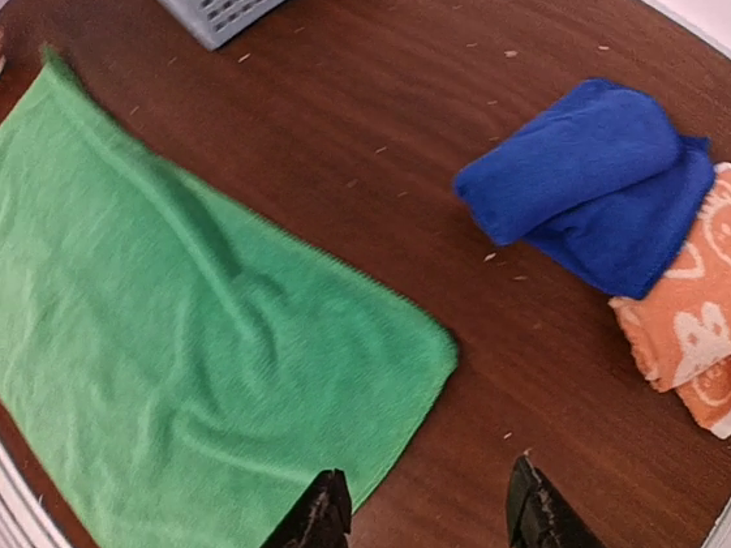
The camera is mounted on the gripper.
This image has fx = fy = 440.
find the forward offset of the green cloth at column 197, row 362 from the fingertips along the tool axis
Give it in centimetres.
That'd be 15 cm.
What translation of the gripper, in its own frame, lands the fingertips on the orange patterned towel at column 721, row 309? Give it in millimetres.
Go 181 mm right, 35 mm down and 132 mm forward.
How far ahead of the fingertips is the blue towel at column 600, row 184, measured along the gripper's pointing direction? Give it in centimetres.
The blue towel at column 600, row 184 is 18 cm ahead.
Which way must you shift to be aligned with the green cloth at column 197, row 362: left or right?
Left, judging by the image.
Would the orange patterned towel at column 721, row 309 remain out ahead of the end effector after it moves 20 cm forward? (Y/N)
N
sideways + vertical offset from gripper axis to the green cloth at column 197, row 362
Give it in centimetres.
To center the green cloth at column 197, row 362 on the tool axis, the gripper moves 15 cm left and 8 cm down.
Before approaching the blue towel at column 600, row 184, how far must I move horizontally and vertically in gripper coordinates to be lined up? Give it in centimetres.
The alignment correction needed for the blue towel at column 600, row 184 in the tool frame is 10 cm right and 3 cm up.
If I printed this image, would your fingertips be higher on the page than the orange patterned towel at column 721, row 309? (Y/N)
N.
